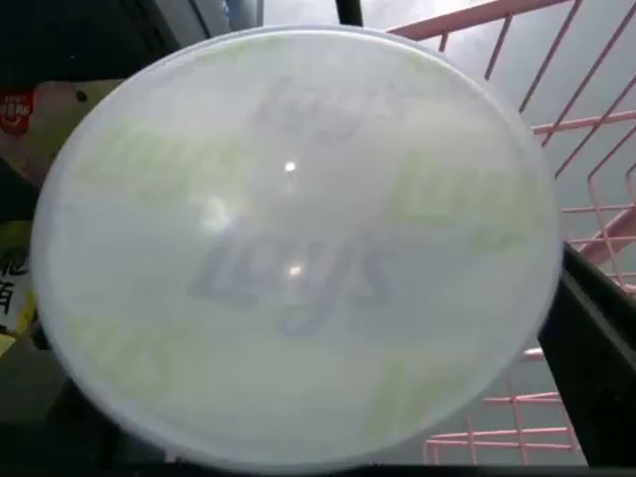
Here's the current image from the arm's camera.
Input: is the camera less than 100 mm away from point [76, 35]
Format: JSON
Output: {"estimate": false}
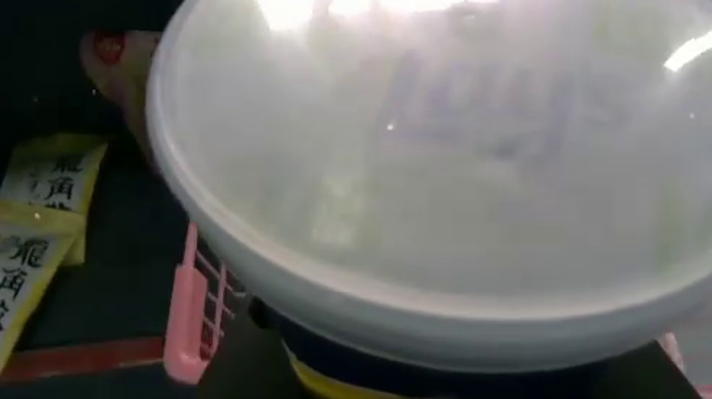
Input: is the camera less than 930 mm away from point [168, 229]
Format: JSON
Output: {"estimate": true}
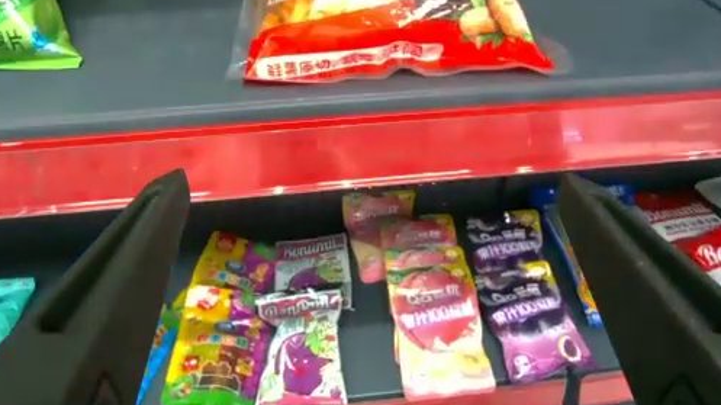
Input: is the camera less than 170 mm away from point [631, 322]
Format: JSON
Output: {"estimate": true}
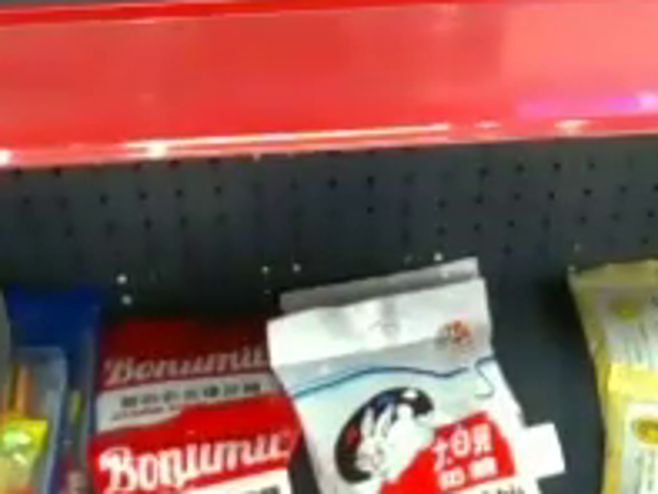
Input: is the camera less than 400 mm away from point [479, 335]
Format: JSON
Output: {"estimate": false}
